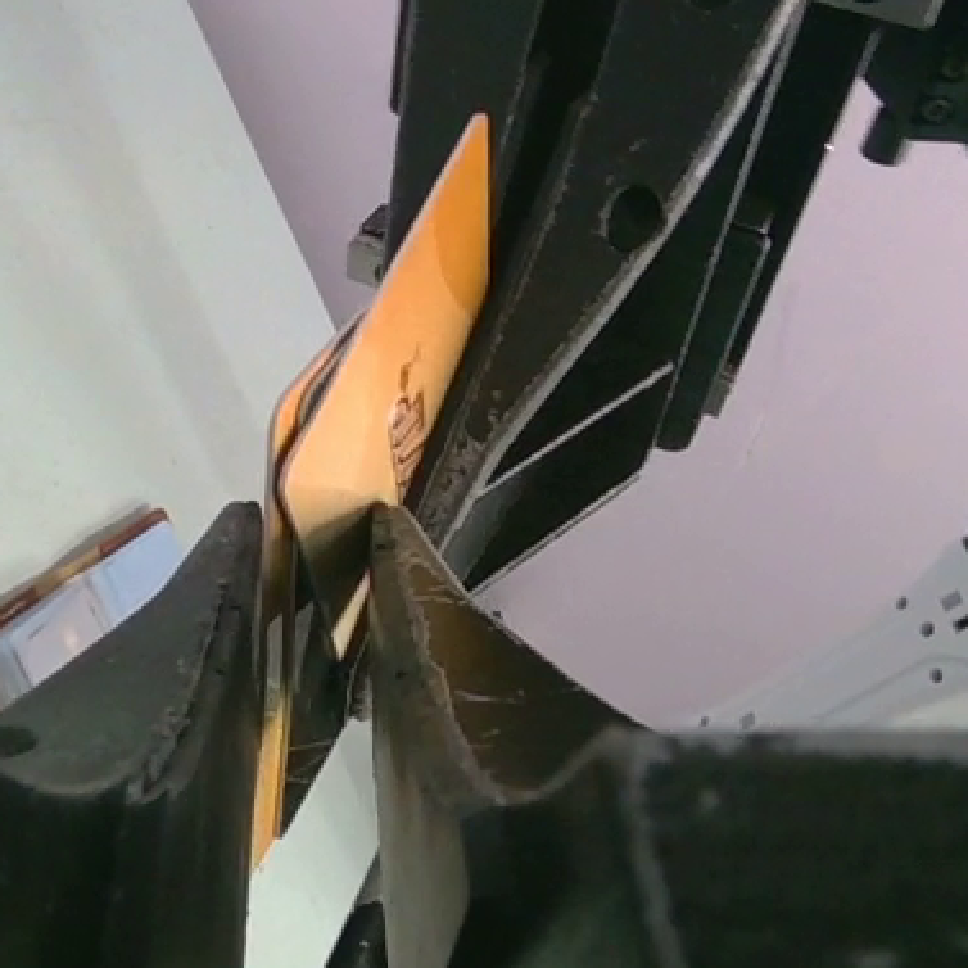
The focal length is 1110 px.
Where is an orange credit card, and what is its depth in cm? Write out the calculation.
Position in the image: (363, 440)
Endpoints: (311, 570), (487, 118)
Span in the image = sqrt((487 - 311)^2 + (570 - 118)^2) = 485 px
Physical span: about 6.4 cm
Depth = focal length * physical span / span in the image = 1110 * 6.4 / 485 = 14.6 cm
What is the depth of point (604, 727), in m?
0.08
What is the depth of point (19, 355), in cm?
44.4
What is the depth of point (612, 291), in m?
0.15
